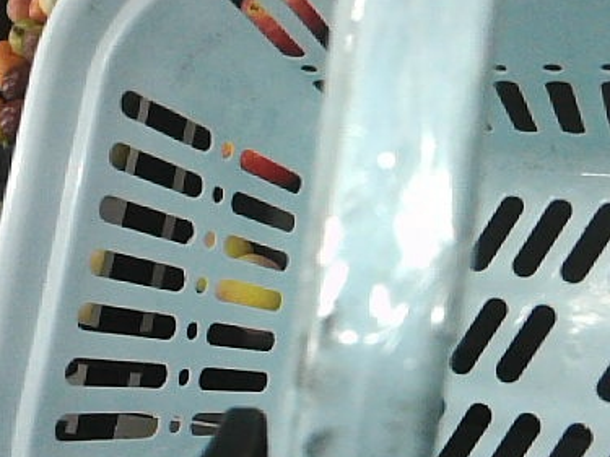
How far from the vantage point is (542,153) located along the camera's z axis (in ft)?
1.016

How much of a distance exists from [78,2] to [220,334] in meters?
0.141

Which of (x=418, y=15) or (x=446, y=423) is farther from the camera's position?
(x=446, y=423)

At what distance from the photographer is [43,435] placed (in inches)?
9.10

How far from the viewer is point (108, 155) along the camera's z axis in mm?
239

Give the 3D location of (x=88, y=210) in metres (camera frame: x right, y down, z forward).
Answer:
(-0.063, -0.005, 0.235)

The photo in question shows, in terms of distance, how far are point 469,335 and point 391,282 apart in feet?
0.828

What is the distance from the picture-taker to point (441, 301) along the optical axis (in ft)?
0.256

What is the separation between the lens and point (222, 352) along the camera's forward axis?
1.001 ft

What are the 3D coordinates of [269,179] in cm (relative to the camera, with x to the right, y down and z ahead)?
(-1.5, -2.0, 32.9)

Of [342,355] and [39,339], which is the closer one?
[342,355]

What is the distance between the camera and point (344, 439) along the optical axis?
0.076m

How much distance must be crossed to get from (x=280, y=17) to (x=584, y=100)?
0.102m

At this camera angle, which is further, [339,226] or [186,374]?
[186,374]

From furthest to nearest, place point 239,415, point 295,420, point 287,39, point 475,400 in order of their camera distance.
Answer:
1. point 475,400
2. point 287,39
3. point 239,415
4. point 295,420

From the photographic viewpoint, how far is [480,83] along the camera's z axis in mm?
80

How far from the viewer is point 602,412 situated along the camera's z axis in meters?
0.290

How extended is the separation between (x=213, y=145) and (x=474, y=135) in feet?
0.724

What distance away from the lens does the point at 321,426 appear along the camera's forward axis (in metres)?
0.076

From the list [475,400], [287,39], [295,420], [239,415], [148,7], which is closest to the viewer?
[295,420]

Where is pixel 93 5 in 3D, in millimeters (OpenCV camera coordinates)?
(-58, -61, 224)

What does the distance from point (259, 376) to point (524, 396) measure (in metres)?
0.109

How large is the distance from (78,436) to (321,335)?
207mm
